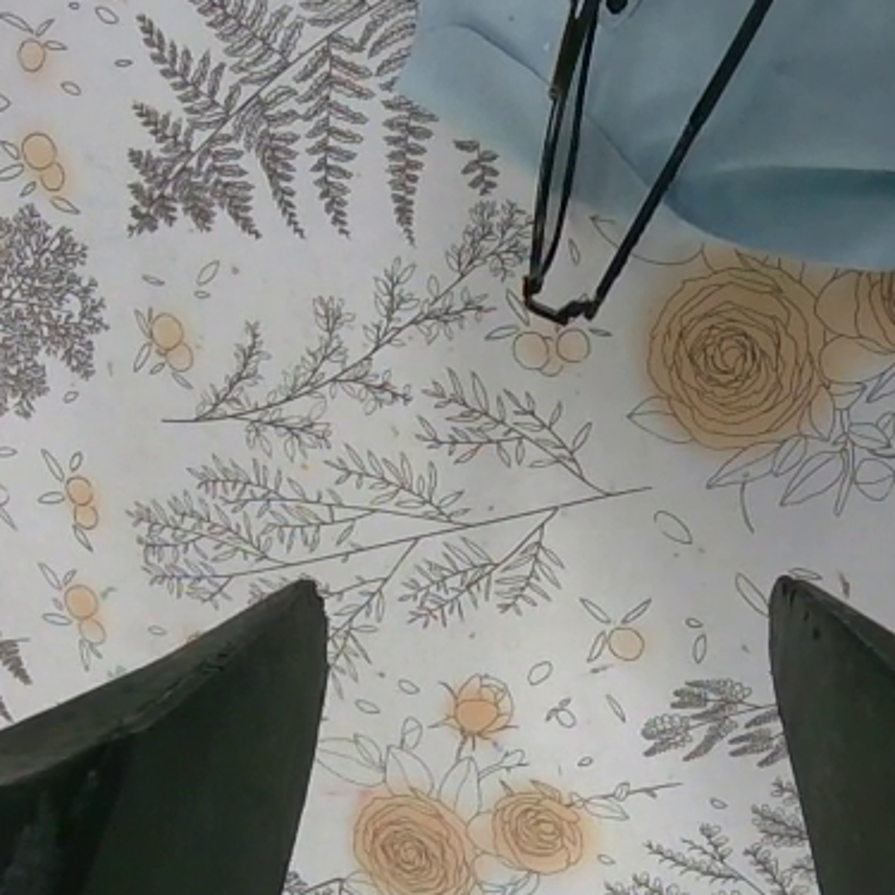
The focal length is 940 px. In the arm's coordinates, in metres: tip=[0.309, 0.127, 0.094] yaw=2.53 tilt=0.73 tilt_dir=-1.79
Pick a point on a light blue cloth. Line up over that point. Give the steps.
Light blue cloth: at (831, 144)
Spot straight below the gripper: (657, 500)
Error right in the image: about 0.038 m
Error up in the image: about 0.079 m
Image right, in the arm's axes = (cos(yaw), sin(yaw)) = (cos(2.53), sin(2.53)) = (-0.819, 0.574)
Image up, in the arm's axes = (-sin(yaw), cos(yaw)) = (-0.574, -0.819)
Move = error right * image right + error up * image up = 0.038 * (-0.819, 0.574) + 0.079 * (-0.574, -0.819) = (-0.076, -0.043) m
New position = tip + move = (0.309, 0.127) + (-0.076, -0.043) = (0.233, 0.084) m
Distance to move = sqrt((-0.076)^2 + (-0.043)^2) = 0.087 m
Already lined up (within 0.02 m)? 0.087 >= 0.02, so no
